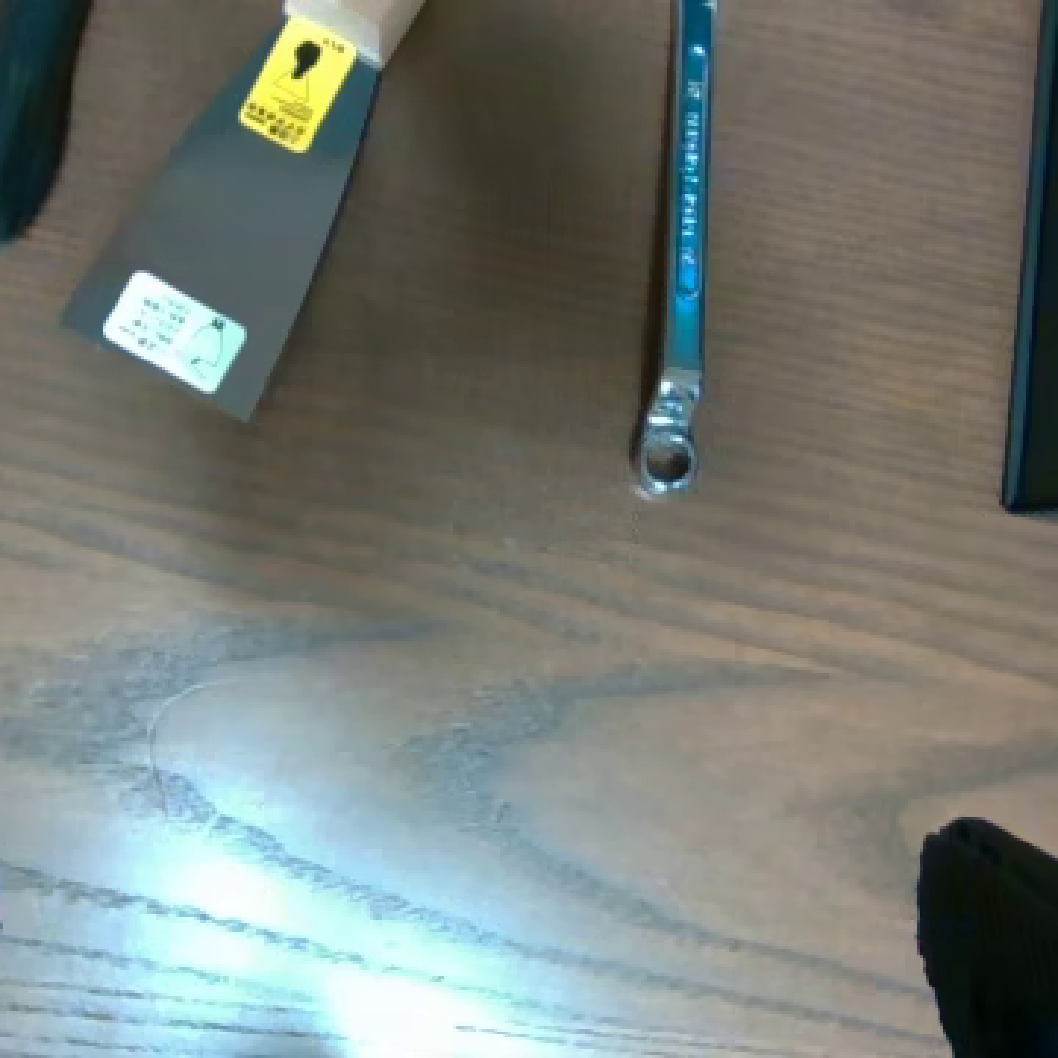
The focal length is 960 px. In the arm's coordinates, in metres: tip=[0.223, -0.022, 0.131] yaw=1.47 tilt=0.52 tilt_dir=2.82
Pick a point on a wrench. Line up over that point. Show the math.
Wrench: at (665, 451)
Going straight down, the gripper lands at: (387, 695)
Gap right in the picture ≈ 0.070 m
Gap up in the picture ≈ 0.061 m
Picture right, in the arm's axes = (cos(yaw), sin(yaw)) = (cos(1.47), sin(1.47)) = (0.101, 0.995)
Picture up, in the arm's axes = (-sin(yaw), cos(yaw)) = (-0.995, 0.101)
Move = gap right × picture right + gap up × picture up = 0.070 × (0.101, 0.995) + 0.061 × (-0.995, 0.101) = (-0.054, 0.076) m
Target = tip + move = (0.223, -0.022) + (-0.054, 0.076) = (0.169, 0.054) m
Length of the move = √((-0.054)² + 0.076²) = 0.093 m
Lined up before the move (within 0.02 m)? 0.093 ≥ 0.02, so no
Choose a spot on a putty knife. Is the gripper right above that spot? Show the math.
Putty knife: at (195, 289)
Going straight down, the gripper lands at: (387, 695)
Gap right in the picture ≈ -0.047 m
Gap up in the picture ≈ 0.097 m
Picture right, in the arm's axes = (cos(yaw), sin(yaw)) = (cos(1.47), sin(1.47)) = (0.101, 0.995)
Picture up, in the arm's axes = (-sin(yaw), cos(yaw)) = (-0.995, 0.101)
Move = gap right × picture right + gap up × picture up = -0.047 × (0.101, 0.995) + 0.097 × (-0.995, 0.101) = (-0.101, -0.037) m
Target = tip + move = (0.223, -0.022) + (-0.101, -0.037) = (0.122, -0.059) m
Length of the move = √((-0.101)² + (-0.037)²) = 0.108 m
Lined up (within 0.02 m)? 0.108 ≥ 0.02, so no
